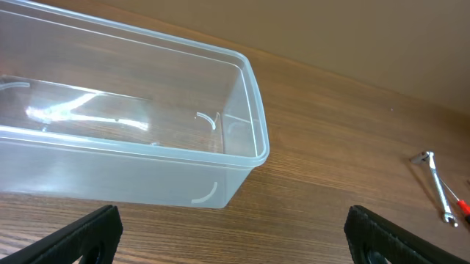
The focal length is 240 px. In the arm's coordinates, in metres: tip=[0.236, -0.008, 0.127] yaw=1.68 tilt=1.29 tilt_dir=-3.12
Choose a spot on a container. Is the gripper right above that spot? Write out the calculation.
Container: at (133, 123)
Spot straight below the gripper: below the picture
Error right in the picture ≈ -0.095 m
Error up in the picture ≈ 0.183 m
Picture right, in the arm's axes = (cos(yaw), sin(yaw)) = (cos(1.68), sin(1.68)) = (-0.109, 0.994)
Picture up, in the arm's axes = (-sin(yaw), cos(yaw)) = (-0.994, -0.109)
Move = error right · picture right + error up · picture up = -0.095 · (-0.109, 0.994) + 0.183 · (-0.994, -0.109) = (-0.172, -0.114) m
Target = tip + move = (0.236, -0.008) + (-0.172, -0.114) = (0.064, -0.122) m
Distance to move = √((-0.172)² + (-0.114)²) = 0.206 m
Lined up (within 0.02 m)? 0.206 ≥ 0.02, so no
